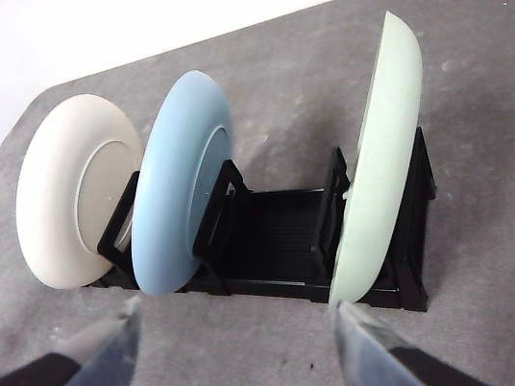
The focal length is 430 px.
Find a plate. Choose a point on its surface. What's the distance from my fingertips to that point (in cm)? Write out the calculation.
Where the fingertips would meet: pixel (238, 312), depth ≈ 13.4 cm
Plate: pixel (83, 156), depth ≈ 39.1 cm
Ahead = object depth - fingertip depth = 39.1 - 13.4 = 25.7 cm
Right of the fingertips ≈ -14.0 cm
Down from the fingertips ≈ -9.2 cm
Distance = sqrt(ahead^2 + right^2 + down^2) = sqrt(25.7^2 + (-14.0)^2 + (-9.2)^2) = 30.7 cm
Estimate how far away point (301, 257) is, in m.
0.405
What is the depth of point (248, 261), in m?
0.429
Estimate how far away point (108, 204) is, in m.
0.444
